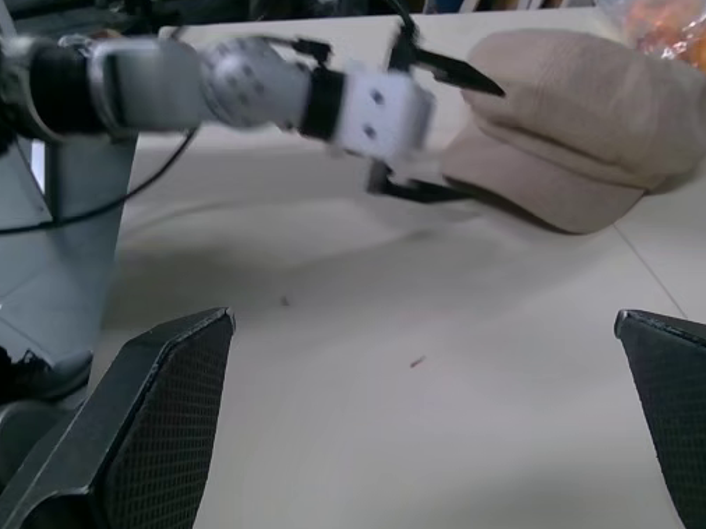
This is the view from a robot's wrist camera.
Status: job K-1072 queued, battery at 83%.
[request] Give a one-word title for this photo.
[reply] Robotics
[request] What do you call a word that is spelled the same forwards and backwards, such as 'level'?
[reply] It is called a palindrome.
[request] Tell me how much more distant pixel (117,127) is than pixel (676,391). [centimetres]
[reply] 27.1
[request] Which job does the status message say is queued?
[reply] The queued job is K-1072.
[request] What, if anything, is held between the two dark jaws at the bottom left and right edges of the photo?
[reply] Nothing is held between those two jaws.
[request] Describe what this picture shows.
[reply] A robot arm with a black-fingered gripper reaches toward a beige cap on a pale tabletop, with two dark gripper jaws in the foreground and an orange item in clear plastic at the top right.
